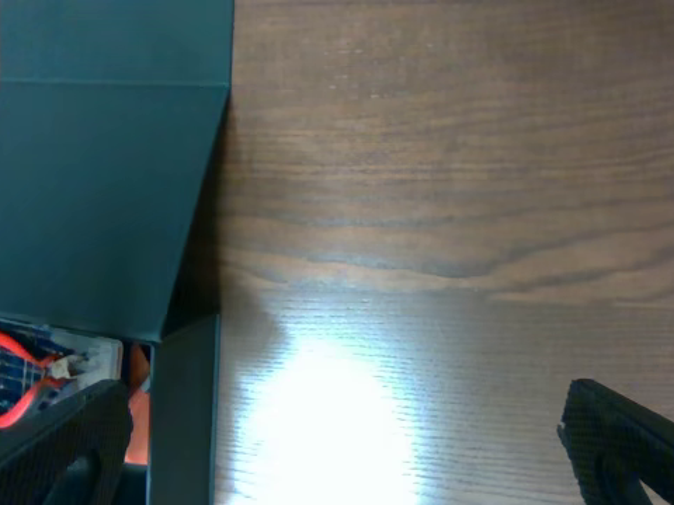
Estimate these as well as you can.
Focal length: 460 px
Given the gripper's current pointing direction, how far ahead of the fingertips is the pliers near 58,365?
0.206 meters
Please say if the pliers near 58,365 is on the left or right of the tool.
Left
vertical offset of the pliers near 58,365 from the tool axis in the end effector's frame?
0.154 meters down
